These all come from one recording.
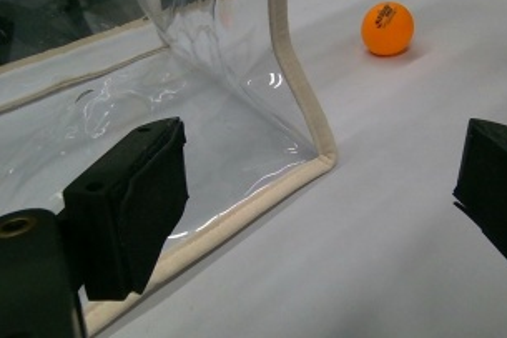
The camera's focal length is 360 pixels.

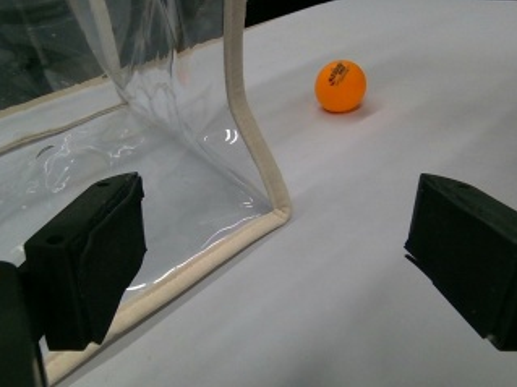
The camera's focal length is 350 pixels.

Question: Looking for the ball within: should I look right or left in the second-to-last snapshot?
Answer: right

